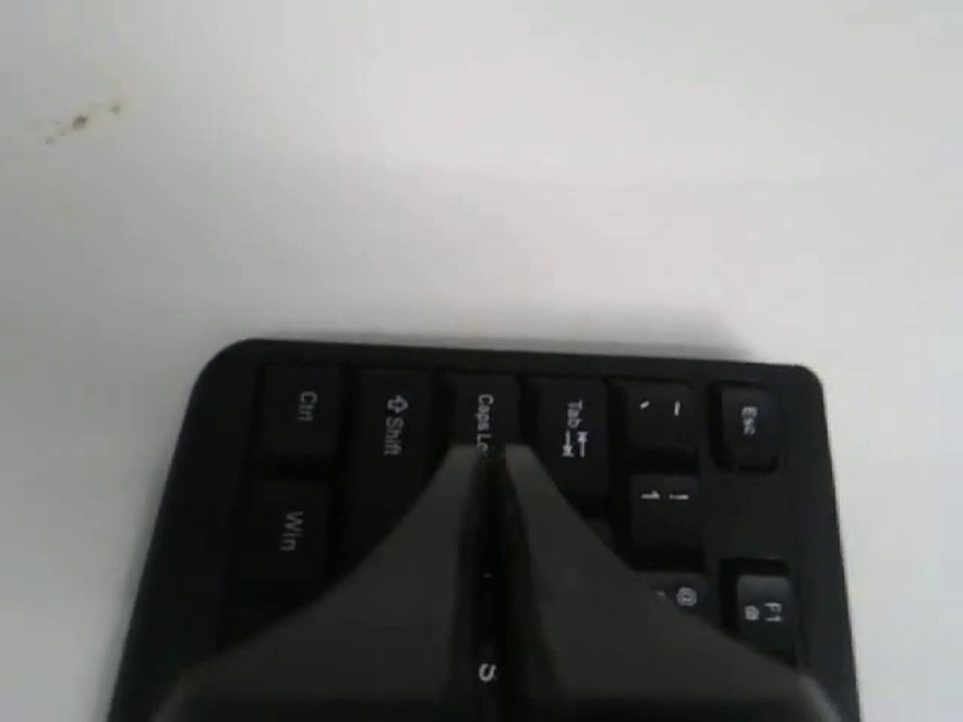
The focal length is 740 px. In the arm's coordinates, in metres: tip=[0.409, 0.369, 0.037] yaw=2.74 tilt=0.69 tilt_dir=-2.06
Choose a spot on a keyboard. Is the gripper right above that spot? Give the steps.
Keyboard: at (694, 465)
Where the gripper would land: (467, 551)
Offset right in the picture ≈ 0.046 m
Offset up in the picture ≈ 0.017 m
Picture right, in the arm's axes = (cos(yaw), sin(yaw)) = (cos(2.74), sin(2.74)) = (-0.920, 0.391)
Picture up, in the arm's axes = (-sin(yaw), cos(yaw)) = (-0.391, -0.920)
Move = offset right * picture right + offset up * picture up = 0.046 * (-0.920, 0.391) + 0.017 * (-0.391, -0.920) = (-0.049, 0.002) m
Target = tip + move = (0.409, 0.369) + (-0.049, 0.002) = (0.360, 0.371) m
Length of the move = sqrt((-0.049)^2 + 0.002^2) = 0.049 m
Lined up (within 0.02 m)? 0.049 >= 0.02, so no
